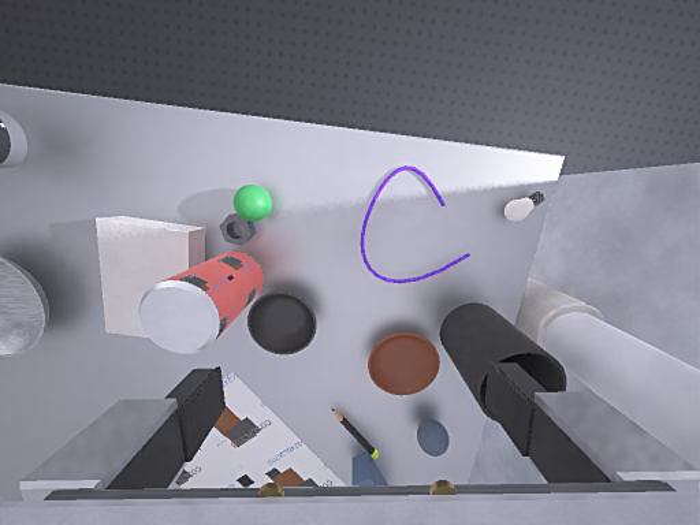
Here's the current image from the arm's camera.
What's nearer the camera in this picture, the ball at pixel (252, 203) or pixel (60, 395)? Answer in a sentence. Between the ball at pixel (252, 203) and pixel (60, 395), the lens is nearest to the ball at pixel (252, 203).
Is pixel (220, 145) in excess of 10 cm from the lens? Yes
The can at pixel (200, 302) — depth in centimetres? Answer in a sentence. The can at pixel (200, 302) is at a depth of 21.0 cm.
How far from the camera would you say the bowl at pixel (282, 323) is in centimetres? Answer in a sentence. Looking through the camera, the bowl at pixel (282, 323) is about 34.4 cm away.
Nearer to camera: the mug at pixel (494, 342), or the nut at pixel (233, 234)? Answer in a sentence. Between the nut at pixel (233, 234) and the mug at pixel (494, 342), the nearer to the camera turns out to be the mug.
Where along the depth axis is the bulb at pixel (522, 207), counting from the camera in centimetres? Answer in a sentence. The distance from the camera to the bulb at pixel (522, 207) is 28.8 cm.
Am I right that pixel (316, 211) is closer to the camera than pixel (685, 40), or not? Yes
From where this photo was taken, how far away is pixel (21, 32) in centimetres? Tell me briefly. Pixel (21, 32) lies at roughly 80.4 cm from the camera.
